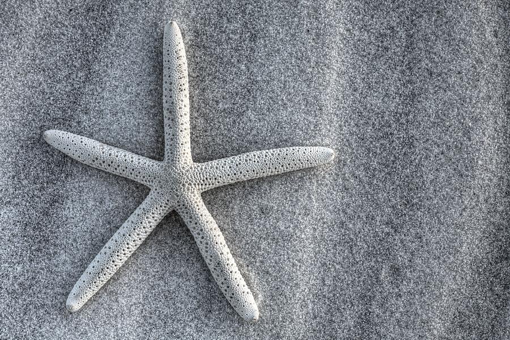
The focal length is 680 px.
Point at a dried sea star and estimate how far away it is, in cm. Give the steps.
Position in the image: (177, 185)
Edges: (75, 310), (177, 26)
Size in the image = sqrt((177 - 75)**2 + (310 - 26)**2) = 302 px
Actual size ~ 10.2 cm
Depth = focal length * actual size / size in the image = 680 * 10.2 / 302 = 23.0 cm
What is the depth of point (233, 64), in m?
0.24
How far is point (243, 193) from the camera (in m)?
0.24
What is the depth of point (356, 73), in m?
0.24
